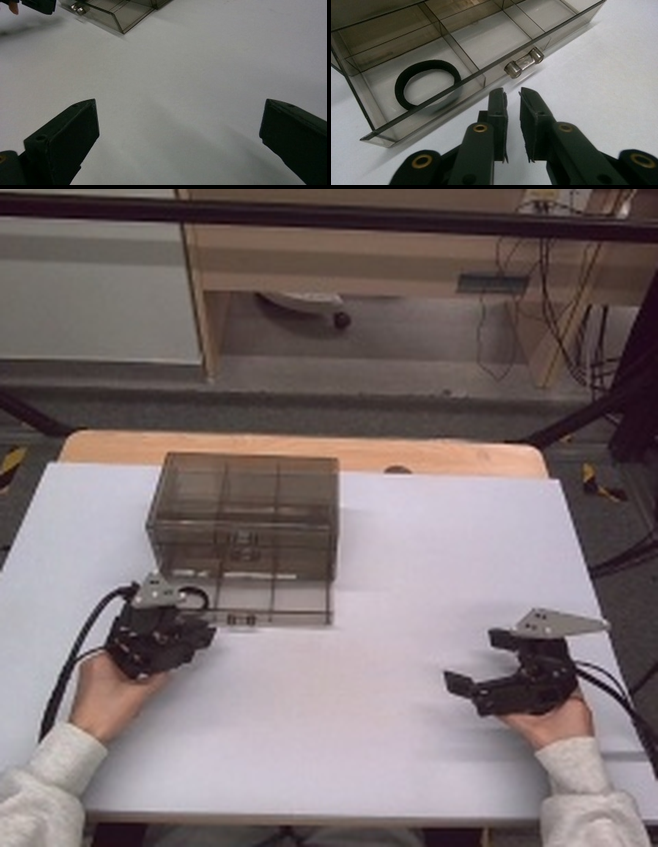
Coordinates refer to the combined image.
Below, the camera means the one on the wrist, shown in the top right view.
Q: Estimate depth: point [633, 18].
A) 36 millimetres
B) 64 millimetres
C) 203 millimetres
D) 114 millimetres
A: C
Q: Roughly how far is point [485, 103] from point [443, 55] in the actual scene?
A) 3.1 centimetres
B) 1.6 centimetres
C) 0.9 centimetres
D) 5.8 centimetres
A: D
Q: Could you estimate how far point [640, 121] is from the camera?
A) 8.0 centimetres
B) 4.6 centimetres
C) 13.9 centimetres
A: C
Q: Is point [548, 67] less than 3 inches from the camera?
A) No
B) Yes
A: A
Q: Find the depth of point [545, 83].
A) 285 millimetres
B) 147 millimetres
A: B
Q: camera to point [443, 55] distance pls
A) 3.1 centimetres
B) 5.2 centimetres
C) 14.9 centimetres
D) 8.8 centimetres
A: C
